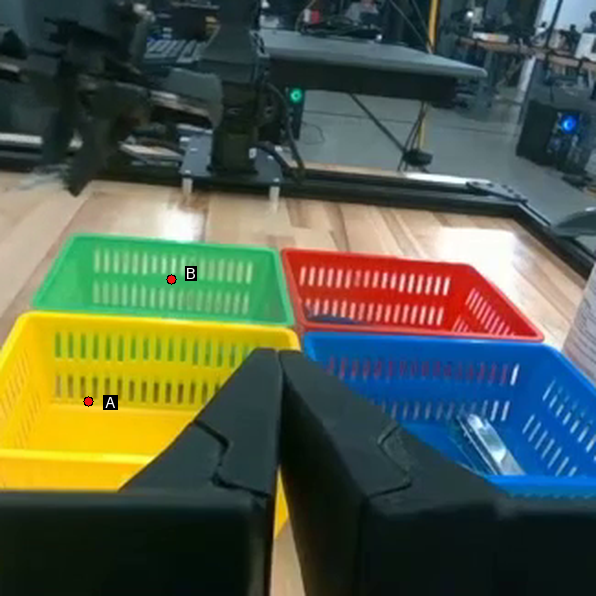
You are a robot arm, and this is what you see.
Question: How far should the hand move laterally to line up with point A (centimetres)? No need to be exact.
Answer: The off-center distance of point A from the gripper centerline is 9 centimetres to the left.

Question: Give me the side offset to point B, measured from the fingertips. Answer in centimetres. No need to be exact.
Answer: With respect to the gripper tips, the lateral displacement of point B is 5 centimetres to the left.

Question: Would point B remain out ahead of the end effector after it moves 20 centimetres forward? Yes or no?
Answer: Yes.

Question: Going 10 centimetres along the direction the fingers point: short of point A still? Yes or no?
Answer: Yes.

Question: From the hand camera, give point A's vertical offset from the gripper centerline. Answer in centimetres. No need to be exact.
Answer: The up/down offset of point A from the tool axis, in the gripper's frame, is 14 centimetres down.

